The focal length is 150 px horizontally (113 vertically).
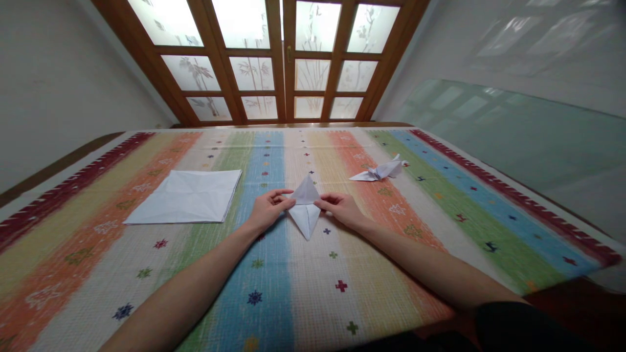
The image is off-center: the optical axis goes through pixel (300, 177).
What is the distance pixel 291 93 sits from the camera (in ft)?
6.049

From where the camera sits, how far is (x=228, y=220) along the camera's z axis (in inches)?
13.89

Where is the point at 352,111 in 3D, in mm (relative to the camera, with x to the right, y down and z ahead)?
(725, -1209, 2105)

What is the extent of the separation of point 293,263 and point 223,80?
216.0cm

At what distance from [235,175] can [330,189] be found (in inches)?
11.14

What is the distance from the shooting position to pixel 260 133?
683mm

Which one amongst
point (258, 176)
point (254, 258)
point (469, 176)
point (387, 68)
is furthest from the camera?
point (387, 68)

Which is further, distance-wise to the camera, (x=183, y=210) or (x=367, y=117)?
(x=367, y=117)

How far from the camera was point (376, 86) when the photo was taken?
5.875ft

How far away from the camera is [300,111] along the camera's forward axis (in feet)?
6.657

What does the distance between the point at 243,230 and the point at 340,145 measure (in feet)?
1.738

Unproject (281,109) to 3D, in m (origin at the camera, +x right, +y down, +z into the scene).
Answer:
(-0.233, -1.175, 1.987)

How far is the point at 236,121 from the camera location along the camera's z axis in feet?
6.810

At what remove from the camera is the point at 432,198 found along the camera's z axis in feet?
1.417

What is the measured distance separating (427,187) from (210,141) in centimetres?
80.1

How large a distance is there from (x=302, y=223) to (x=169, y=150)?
60.0 centimetres

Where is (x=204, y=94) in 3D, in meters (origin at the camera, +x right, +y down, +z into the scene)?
(-1.052, -1.216, 1.683)

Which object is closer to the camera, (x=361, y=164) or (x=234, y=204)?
(x=234, y=204)

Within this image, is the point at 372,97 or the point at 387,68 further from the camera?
the point at 372,97

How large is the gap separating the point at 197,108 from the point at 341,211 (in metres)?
2.316

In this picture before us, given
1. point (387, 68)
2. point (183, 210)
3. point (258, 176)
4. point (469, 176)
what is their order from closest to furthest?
1. point (183, 210)
2. point (258, 176)
3. point (469, 176)
4. point (387, 68)

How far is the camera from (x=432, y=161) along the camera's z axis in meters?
0.571

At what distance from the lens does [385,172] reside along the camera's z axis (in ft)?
1.478
